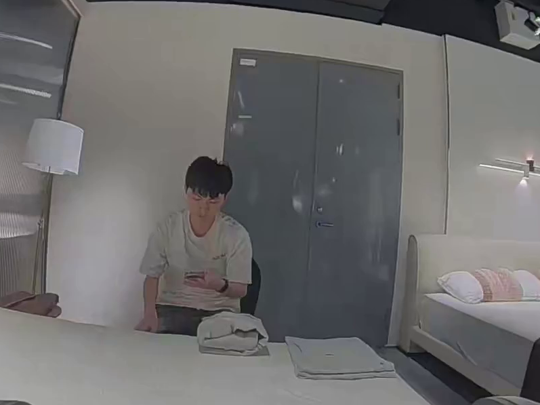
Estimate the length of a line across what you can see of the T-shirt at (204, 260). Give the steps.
Physical size: about 48.7 cm
Endpoints: (144, 254), (251, 265)
Size in the image = sqrt((251 - 144)^2 + (265 - 254)^2) = 108 px
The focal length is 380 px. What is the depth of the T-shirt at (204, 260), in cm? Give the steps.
Distance = focal length * physical size / size in the image = 380 * 48.7 / 108 = 171.4 cm
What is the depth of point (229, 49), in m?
2.903
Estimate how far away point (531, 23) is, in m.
2.188
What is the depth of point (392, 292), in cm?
295.6
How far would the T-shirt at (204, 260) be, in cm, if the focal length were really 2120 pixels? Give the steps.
Distance = focal length * physical size / size in the image = 2120 * 48.7 / 108 = 956.0 cm
